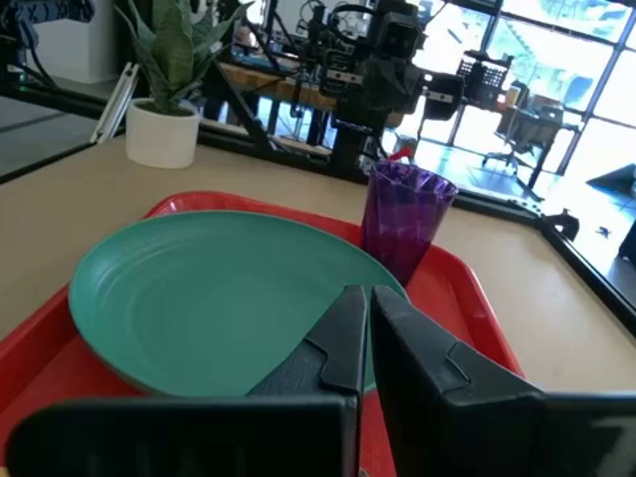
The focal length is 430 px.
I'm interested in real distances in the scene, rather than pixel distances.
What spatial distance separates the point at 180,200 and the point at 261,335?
23.0 cm

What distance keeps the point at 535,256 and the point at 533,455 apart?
685 millimetres

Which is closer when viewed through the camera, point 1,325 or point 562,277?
point 1,325

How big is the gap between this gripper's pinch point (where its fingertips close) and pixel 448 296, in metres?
0.374

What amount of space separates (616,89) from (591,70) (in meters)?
0.301

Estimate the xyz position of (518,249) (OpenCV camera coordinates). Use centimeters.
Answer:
(31.3, 1.7, 65.7)

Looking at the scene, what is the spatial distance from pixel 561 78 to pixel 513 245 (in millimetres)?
4257

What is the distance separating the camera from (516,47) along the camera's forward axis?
4.030 metres

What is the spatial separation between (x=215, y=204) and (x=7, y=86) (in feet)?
1.766

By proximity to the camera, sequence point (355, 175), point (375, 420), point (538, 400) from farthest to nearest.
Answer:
point (355, 175)
point (375, 420)
point (538, 400)

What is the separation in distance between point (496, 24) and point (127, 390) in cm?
466.3

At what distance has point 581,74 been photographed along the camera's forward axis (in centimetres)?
400.9

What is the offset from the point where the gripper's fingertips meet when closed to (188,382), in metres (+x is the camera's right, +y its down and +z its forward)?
(-0.097, 0.074, 0.170)

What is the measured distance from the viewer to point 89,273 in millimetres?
311

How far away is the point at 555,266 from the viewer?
2.043 ft

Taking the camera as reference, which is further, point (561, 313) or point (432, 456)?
point (561, 313)

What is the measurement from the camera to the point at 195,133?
2.127ft

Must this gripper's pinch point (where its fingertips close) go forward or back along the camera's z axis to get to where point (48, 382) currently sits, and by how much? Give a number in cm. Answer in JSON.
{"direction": "forward", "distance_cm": 15.8}

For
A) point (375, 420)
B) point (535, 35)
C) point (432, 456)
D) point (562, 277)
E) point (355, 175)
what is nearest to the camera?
point (432, 456)

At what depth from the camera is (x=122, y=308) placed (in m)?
0.322

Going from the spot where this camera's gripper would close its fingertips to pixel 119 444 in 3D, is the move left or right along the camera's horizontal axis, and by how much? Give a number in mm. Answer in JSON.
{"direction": "left", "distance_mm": 31}

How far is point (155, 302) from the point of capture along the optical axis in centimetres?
34.3

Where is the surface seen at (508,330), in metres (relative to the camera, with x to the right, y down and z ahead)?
(0.196, 0.095, 0.435)

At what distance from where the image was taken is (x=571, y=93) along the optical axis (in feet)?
13.394

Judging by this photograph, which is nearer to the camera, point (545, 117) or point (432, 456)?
point (432, 456)

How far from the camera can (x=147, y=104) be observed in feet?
2.086

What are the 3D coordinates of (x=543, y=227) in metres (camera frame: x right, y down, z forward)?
(0.408, -0.021, 0.758)
